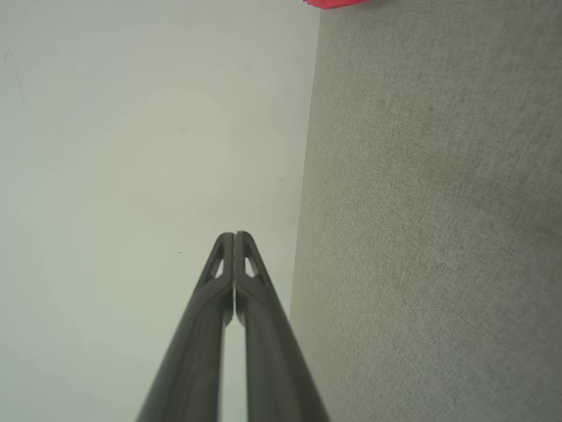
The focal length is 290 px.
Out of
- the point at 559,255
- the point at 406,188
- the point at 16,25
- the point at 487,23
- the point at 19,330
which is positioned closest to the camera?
the point at 559,255

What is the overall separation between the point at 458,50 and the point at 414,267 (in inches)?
5.07

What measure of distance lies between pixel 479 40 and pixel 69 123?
1.663 feet

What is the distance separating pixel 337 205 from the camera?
31.6 cm

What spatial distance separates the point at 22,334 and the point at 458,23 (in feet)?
2.522

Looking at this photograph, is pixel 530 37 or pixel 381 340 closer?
pixel 530 37

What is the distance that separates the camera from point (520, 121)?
13.9cm

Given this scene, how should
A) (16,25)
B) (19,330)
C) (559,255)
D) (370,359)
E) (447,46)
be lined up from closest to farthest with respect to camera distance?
(559,255) → (447,46) → (370,359) → (16,25) → (19,330)

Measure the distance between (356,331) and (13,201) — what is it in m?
0.548

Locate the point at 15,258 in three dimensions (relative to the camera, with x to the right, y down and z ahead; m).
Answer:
(-0.471, 0.082, 0.443)

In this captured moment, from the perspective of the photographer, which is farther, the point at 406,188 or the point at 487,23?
the point at 406,188

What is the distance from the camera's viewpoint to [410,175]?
0.205 meters

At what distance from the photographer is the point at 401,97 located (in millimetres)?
215

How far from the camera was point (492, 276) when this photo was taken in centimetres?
15.0

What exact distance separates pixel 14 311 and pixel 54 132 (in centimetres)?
35.9

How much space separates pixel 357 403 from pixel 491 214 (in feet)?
0.732

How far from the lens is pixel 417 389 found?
19.7 cm

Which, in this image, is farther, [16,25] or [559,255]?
[16,25]

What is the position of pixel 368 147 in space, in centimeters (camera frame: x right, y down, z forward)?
(7.3, -5.3, 25.6)

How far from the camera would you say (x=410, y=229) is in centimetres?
20.5

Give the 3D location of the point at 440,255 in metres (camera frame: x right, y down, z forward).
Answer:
(0.094, 0.027, 0.180)

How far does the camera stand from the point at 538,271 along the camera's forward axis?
131 mm

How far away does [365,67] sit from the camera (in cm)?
26.3
